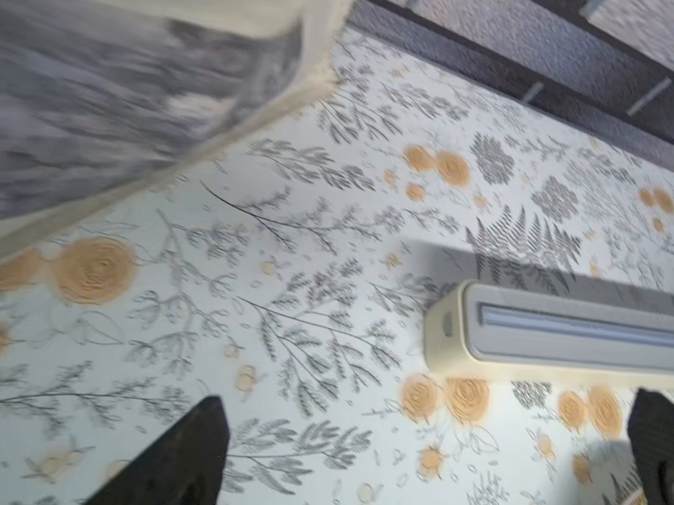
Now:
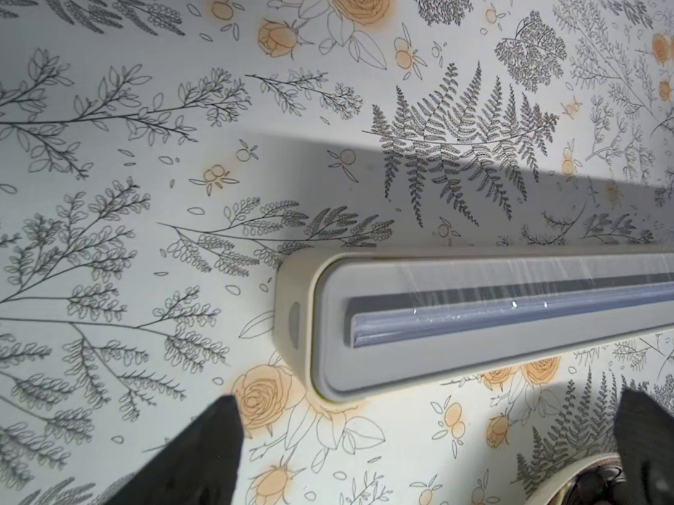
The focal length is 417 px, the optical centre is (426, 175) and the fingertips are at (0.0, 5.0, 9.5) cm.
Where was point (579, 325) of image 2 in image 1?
[621, 351]
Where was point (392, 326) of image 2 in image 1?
[504, 320]
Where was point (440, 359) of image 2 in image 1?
[534, 348]
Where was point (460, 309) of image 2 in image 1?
[540, 318]
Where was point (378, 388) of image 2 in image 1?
[499, 355]
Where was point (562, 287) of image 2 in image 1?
[602, 322]
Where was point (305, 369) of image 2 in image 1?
[460, 338]
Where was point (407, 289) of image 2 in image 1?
[508, 304]
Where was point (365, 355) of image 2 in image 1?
[490, 334]
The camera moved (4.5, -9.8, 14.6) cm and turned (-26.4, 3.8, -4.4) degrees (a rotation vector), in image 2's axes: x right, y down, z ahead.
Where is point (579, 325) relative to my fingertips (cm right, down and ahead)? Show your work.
In image 1: (621, 351)
Lens distortion: small
Without the rotation = (621, 351) rotated by (26.4, -3.8, 4.4) degrees = (568, 159)
Shift in y = 159 - 325 = -166 px
Pixels from centre = 159 - 175 = -16 px
Depth = (focal length · move down - pixels from centre · move ahead) / shift = (417 · (-9.8) - (-16) · 14.6) / (-166) = (-4086.6 - (-233.6)) / (-166) = -3853 / (-166) = 23.2 cm
Right of the camera ≈ 8.6 cm
Down from the camera ≈ 7.8 cm
Offset = (right, down, depth) - fingertips = (8.6, 7.8, 23.2) - (0.0, 5.0, 9.5) = (8.6, 2.8, 13.7) cm
Between the fingers? no
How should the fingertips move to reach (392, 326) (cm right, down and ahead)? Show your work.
In image 1: (504, 320)
Lens distortion: small
Without the rotation = (504, 320) rotated by (26.4, -3.8, 4.4) degrees = (469, 126)
Shift in y = 126 - 326 = -200 px
Pixels from centre = 126 - 175 = -49 px
Depth = (focal length · move down - pixels from centre · move ahead) / shift = (417 · (-9.8) - (-49) · 14.6) / (-200) = (-4086.6 - (-715.4)) / (-200) = -3371.2 / (-200) = 16.9 cm
Right of the camera ≈ -1.4 cm
Down from the camera ≈ 5.7 cm
Offset = (right, down, depth) - fingertips = (-1.4, 5.7, 16.9) - (0.0, 5.0, 9.5) = (-1.4, 0.7, 7.4) cm
Between the fingers? no
